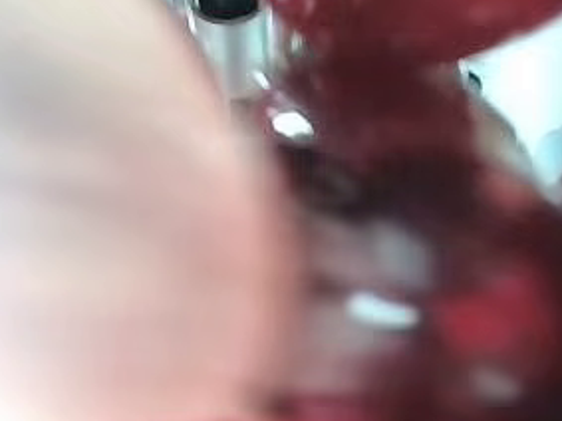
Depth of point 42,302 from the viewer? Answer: 71mm
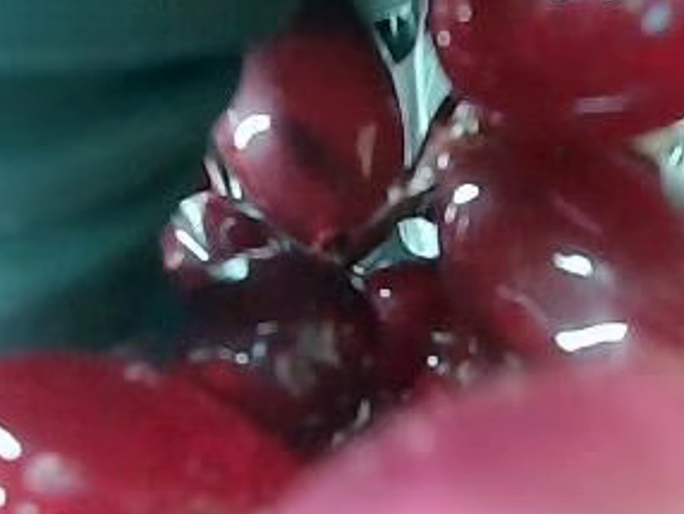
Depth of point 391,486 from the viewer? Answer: 71mm
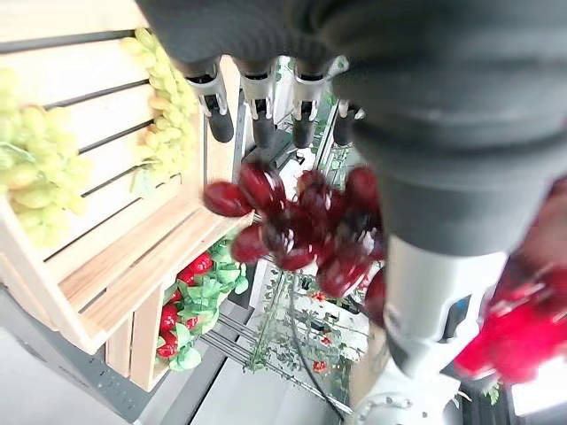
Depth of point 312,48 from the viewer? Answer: 74mm
